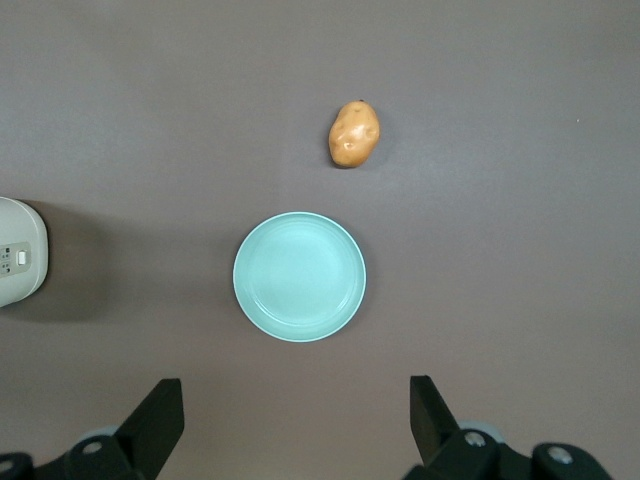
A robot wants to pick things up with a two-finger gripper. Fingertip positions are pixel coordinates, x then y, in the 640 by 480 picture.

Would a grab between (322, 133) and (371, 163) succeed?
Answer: Yes

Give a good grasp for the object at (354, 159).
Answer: [[327, 122], [380, 150]]

